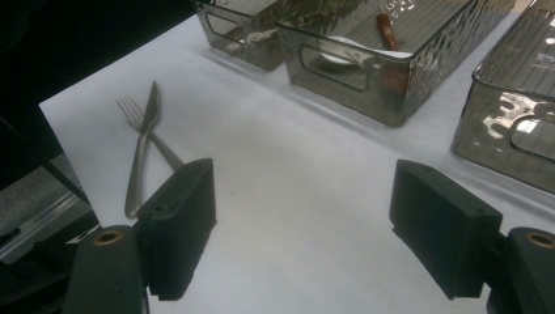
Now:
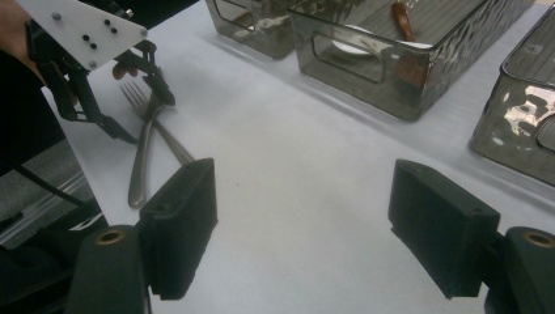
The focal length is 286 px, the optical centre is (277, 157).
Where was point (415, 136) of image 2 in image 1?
[400, 141]
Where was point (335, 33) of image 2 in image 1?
[321, 45]
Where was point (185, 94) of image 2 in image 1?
[179, 106]
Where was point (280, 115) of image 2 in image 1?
[271, 124]
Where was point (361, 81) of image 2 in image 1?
[348, 90]
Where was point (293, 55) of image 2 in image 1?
[283, 67]
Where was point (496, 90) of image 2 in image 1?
[471, 97]
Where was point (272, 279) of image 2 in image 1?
[265, 282]
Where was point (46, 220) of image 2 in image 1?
[43, 235]
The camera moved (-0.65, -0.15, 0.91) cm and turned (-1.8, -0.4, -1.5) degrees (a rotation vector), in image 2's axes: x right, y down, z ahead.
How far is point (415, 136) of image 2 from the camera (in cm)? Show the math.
Same point in image 1: (400, 141)
Lens distortion: small
Without the rotation = (400, 141) rotated by (1.8, 0.4, 1.5) degrees = (403, 135)
Disparity in x = 403 - 415 = -12 px
Pixels from centre = 403 - 277 = 126 px
Depth = (focal length * move right - pixels from centre * move ahead) / disparity = (286 * (-0.65) - 126 * 0.91) / (-12) = (-185.9 - 114.66) / (-12) = -300.56 / (-12) = 25.0 cm
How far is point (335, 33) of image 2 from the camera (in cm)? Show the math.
Same point in image 1: (321, 45)
Lens distortion: small
Without the rotation = (321, 45) rotated by (1.8, 0.4, 1.5) degrees = (327, 36)
Disparity in x = 327 - 335 = -8 px, too small to triangulate
Depth ~ 25.1 cm
